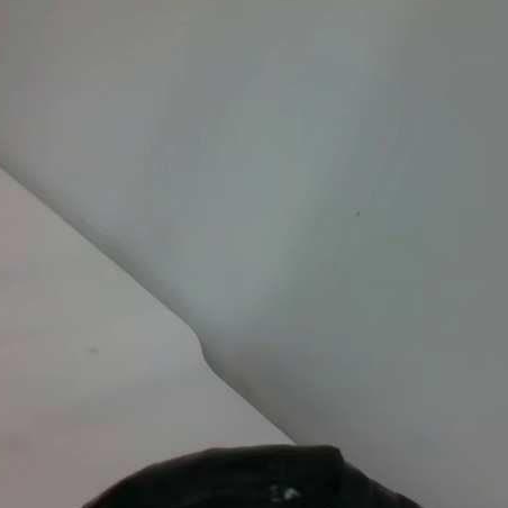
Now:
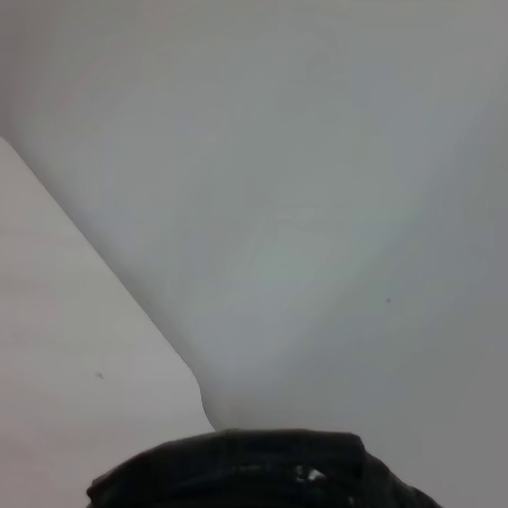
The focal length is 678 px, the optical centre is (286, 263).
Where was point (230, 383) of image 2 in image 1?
[228, 328]
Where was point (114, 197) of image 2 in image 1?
[74, 168]
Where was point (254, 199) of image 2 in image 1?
[207, 141]
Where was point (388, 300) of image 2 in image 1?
[357, 215]
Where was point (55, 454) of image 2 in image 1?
[59, 438]
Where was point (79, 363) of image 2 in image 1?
[69, 344]
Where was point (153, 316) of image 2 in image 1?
[140, 279]
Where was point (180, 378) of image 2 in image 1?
[177, 334]
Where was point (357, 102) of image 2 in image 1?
[284, 16]
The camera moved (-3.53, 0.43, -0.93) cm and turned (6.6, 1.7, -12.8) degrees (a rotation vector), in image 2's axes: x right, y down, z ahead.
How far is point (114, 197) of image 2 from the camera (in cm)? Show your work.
In image 1: (74, 168)
Lens distortion: small
Without the rotation = (74, 168) rotated by (-6.6, -1.7, 12.8) degrees = (73, 199)
Disparity in x = 73 - 114 = -41 px
Pixels from centre = 73 - 286 = -213 px
Depth = (focal length * move right - pixels from centre * move ahead) / disparity = (678 * (-3.53) - (-213) * (-0.93)) / (-41) = (-2393.34 - 198.09) / (-41) = -2591.43 / (-41) = 63.2 cm
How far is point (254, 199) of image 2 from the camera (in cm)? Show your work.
In image 1: (207, 141)
Lens distortion: small
Without the rotation = (207, 141) rotated by (-6.6, -1.7, 12.8) degrees = (208, 203)
Disparity in x = 208 - 254 = -46 px
Pixels from centre = 208 - 286 = -78 px
Depth = (focal length * move right - pixels from centre * move ahead) / disparity = (678 * (-3.53) - (-78) * (-0.93)) / (-46) = (-2393.34 - 72.54) / (-46) = -2465.88 / (-46) = 53.6 cm
